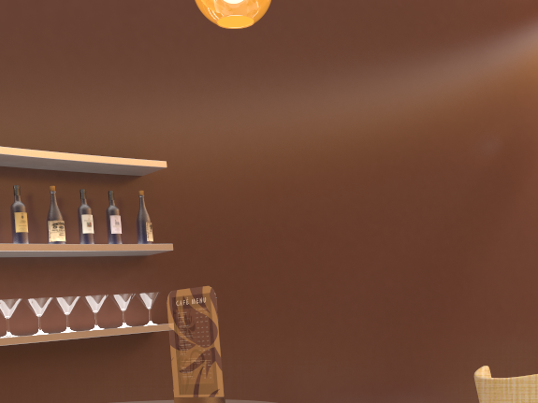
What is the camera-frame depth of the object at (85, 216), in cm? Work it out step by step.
Edges: (83, 188), (85, 244)
Actual size across the line of sight ≈ 28.2 cm
Apparent size = √((85 − 83)² + (244 − 188)²) = 56 px
Focal length ≈ 830 px
Distance from the camera = focal length × actual size ÷ apparent size = 830 × 28.2 ÷ 56 = 418.0 cm
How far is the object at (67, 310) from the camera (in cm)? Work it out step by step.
Edges: (67, 296), (69, 332)
Actual size across the line of sight ≈ 17.6 cm
Apparent size = √((69 − 67)² + (332 − 296)²) = 36 px
Distance from the camera = focal length × actual size ÷ apparent size = 830 × 17.6 ÷ 36 = 405.8 cm
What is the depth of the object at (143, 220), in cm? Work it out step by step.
Edges: (142, 190), (145, 243)
Actual size across the line of sight ≈ 28.7 cm
Apparent size = √((145 − 142)² + (243 − 190)²) = 53 px
Distance from the camera = focal length × actual size ÷ apparent size = 830 × 28.7 ÷ 53 = 449.5 cm
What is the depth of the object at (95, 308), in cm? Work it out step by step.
Edges: (96, 294), (98, 330)
Actual size across the line of sight ≈ 17.8 cm
Apparent size = √((98 − 96)² + (330 − 294)²) = 36 px
Distance from the camera = focal length × actual size ÷ apparent size = 830 × 17.8 ÷ 36 = 410.4 cm
